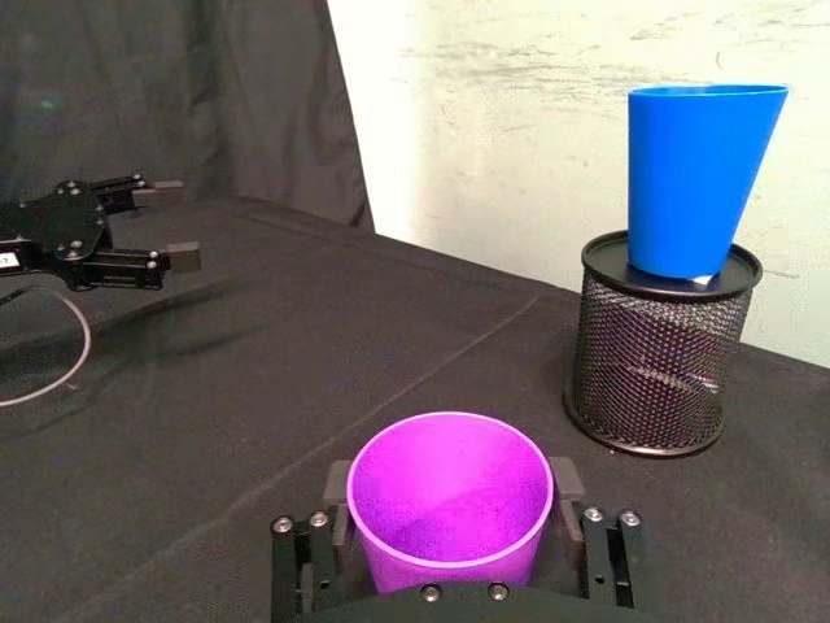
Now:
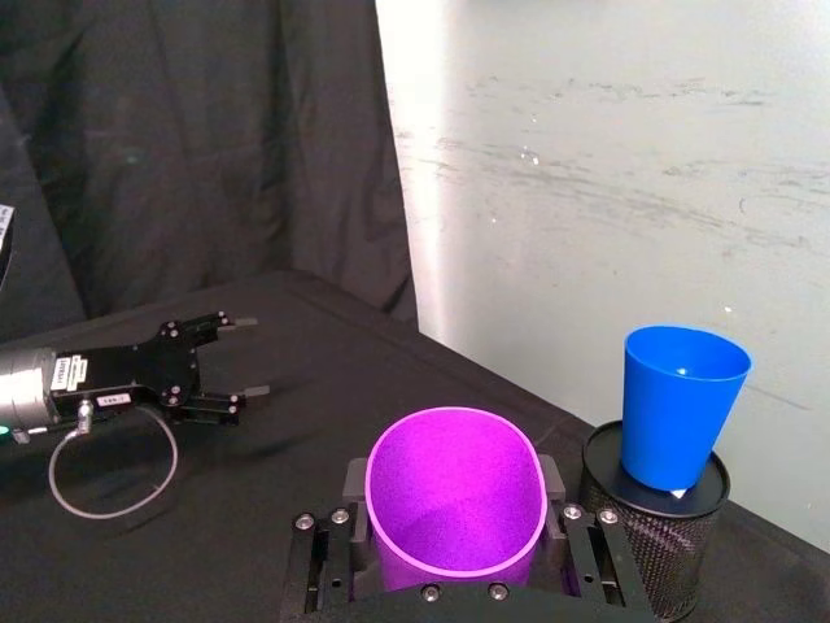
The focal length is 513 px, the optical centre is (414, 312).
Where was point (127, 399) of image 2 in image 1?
[14, 261]
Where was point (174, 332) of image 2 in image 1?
[75, 191]
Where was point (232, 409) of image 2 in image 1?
[152, 264]
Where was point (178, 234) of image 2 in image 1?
[98, 154]
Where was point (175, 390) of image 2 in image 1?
[76, 244]
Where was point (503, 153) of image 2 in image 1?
[457, 52]
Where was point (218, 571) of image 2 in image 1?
[147, 459]
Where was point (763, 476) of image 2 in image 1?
hidden
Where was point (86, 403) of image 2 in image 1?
out of view
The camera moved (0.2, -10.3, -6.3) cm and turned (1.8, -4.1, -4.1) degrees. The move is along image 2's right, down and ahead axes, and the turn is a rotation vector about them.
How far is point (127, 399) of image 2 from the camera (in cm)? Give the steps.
In image 1: (14, 261)
Lens distortion: small
Without the rotation = (14, 261) rotated by (-1.8, 4.1, 4.1) degrees = (75, 254)
Parallax in y = 254 - 399 = -145 px
Pixels from centre = 254 - 312 = -58 px
Depth = (focal length * move down - pixels from centre * move ahead) / parallax = (513 * (-10.3) - (-58) * (-6.3)) / (-145) = (-5283.9 - 365.4) / (-145) = -5649.3 / (-145) = 39.0 cm
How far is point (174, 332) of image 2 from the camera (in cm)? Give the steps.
In image 1: (75, 191)
Lens distortion: small
Without the rotation = (75, 191) rotated by (-1.8, 4.1, 4.1) degrees = (136, 191)
Parallax in y = 191 - 332 = -141 px
Pixels from centre = 191 - 312 = -121 px
Depth = (focal length * move down - pixels from centre * move ahead) / parallax = (513 * (-10.3) - (-121) * (-6.3)) / (-141) = (-5283.9 - 762.3) / (-141) = -6046.2 / (-141) = 42.9 cm
